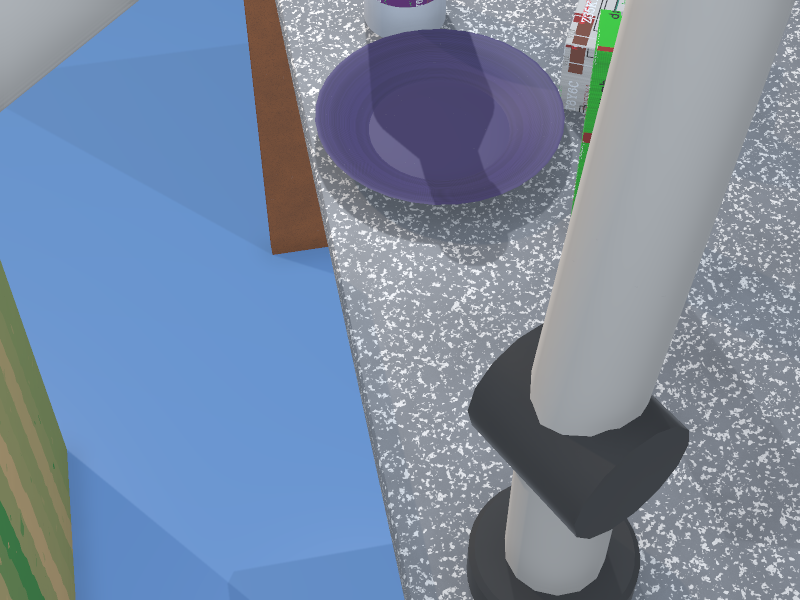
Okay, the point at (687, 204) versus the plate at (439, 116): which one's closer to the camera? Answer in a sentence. The closer one is the point at (687, 204).
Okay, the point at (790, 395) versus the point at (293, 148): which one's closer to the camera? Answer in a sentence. The closer one is the point at (790, 395).
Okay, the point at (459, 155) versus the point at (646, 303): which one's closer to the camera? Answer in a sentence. The closer one is the point at (646, 303).
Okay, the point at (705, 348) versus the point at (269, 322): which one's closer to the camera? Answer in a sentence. The closer one is the point at (705, 348).
